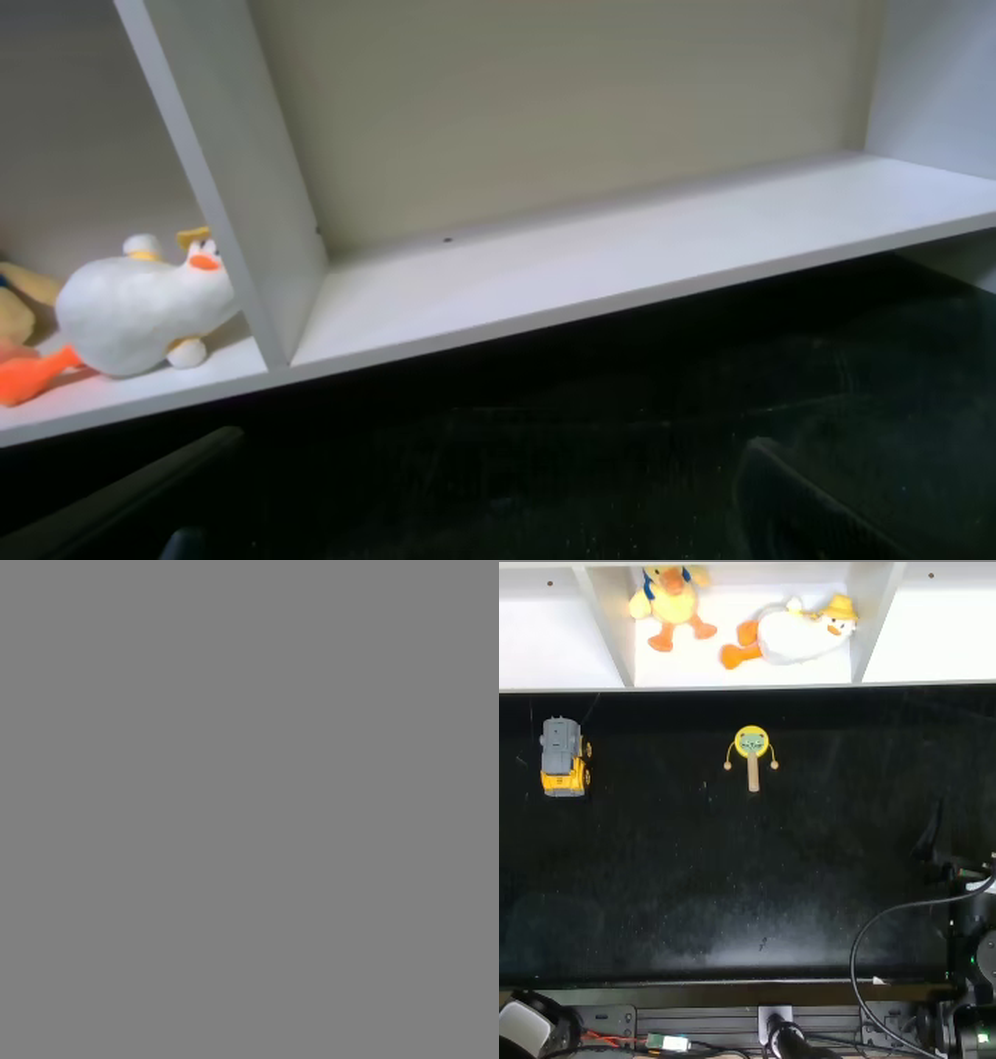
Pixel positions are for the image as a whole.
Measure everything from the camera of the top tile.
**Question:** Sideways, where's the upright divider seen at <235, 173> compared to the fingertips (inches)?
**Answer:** That's 6.0 in to the left.

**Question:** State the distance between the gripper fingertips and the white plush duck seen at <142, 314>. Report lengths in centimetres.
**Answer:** About 30.1 cm straight-line.

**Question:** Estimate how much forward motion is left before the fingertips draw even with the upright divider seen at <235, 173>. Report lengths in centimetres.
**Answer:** It's 21.0 cm.

